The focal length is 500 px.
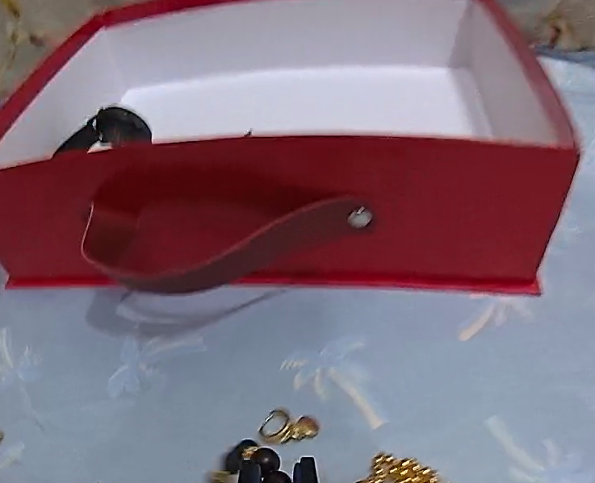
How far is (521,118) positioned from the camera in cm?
27.1

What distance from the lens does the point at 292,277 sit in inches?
10.40

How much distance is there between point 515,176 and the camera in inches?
7.84

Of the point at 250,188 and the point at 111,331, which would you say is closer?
the point at 250,188

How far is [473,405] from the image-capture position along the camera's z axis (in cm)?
19.7

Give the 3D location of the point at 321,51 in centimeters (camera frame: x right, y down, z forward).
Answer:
(2.2, -16.8, 41.7)

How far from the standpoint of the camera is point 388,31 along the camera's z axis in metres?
0.395

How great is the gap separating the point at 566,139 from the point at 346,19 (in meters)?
0.249

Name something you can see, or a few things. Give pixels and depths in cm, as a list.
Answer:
- red box (437, 214): 22.2 cm

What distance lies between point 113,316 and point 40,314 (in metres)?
0.052

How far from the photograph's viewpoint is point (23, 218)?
249 mm

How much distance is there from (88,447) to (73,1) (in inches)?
19.18

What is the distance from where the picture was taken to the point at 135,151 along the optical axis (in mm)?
212

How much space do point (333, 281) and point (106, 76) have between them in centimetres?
30.3

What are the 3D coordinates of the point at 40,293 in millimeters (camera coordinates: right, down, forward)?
(-159, 26, 282)

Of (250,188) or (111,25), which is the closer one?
(250,188)

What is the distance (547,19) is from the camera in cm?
42.4
